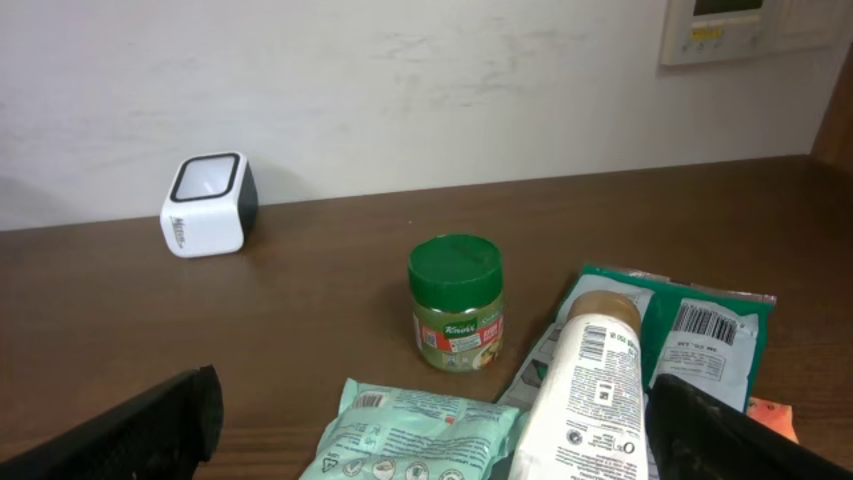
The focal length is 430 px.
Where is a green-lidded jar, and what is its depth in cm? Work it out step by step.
Pixel: (455, 262)
Edges: (454, 234), (458, 370)
Span in the image = sqrt((458 - 454)**2 + (370 - 234)**2) = 136 px
Actual span ~ 9.8 cm
Depth = focal length * actual span / span in the image = 430 * 9.8 / 136 = 31.0 cm
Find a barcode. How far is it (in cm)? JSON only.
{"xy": [700, 320], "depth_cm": 30.0}
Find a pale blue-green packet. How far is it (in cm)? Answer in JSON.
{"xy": [404, 434], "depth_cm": 24.2}
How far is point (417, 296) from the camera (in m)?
0.298
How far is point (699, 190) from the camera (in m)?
0.543
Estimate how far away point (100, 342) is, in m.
0.390
